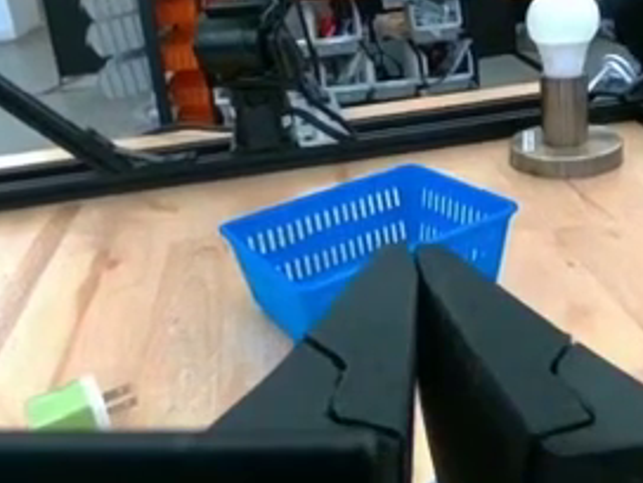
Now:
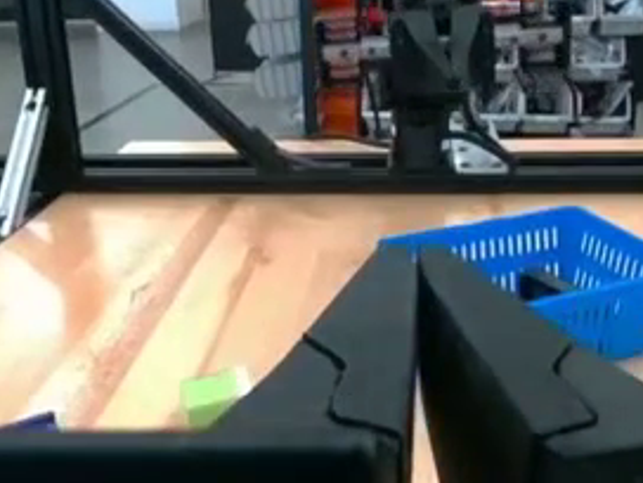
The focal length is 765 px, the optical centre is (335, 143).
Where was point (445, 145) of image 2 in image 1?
[286, 122]
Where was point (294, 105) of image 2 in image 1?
[146, 102]
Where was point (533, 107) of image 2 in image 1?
[382, 74]
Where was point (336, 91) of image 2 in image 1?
[184, 81]
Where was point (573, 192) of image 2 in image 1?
[414, 151]
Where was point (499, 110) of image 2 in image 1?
[350, 80]
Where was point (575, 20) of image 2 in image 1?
out of view
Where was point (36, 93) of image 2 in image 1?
out of view
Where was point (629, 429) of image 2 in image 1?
on the gripper
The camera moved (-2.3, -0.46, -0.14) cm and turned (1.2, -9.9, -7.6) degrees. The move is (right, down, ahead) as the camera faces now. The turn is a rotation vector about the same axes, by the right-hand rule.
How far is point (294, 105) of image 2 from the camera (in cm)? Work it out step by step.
In image 1: (146, 102)
Lens distortion: small
Without the rotation = (146, 102) rotated by (-1.2, 9.9, 7.6) degrees = (287, 104)
Disparity in x = 287 - 294 = -7 px, too small to triangulate
Estimated depth ≈ 280.3 cm
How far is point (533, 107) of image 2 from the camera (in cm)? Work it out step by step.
In image 1: (382, 74)
Lens distortion: small
Without the rotation = (382, 74) rotated by (-1.2, 9.9, 7.6) degrees = (525, 104)
Disparity in x = 525 - 533 = -8 px, too small to triangulate
Estimated depth ≈ 225.3 cm
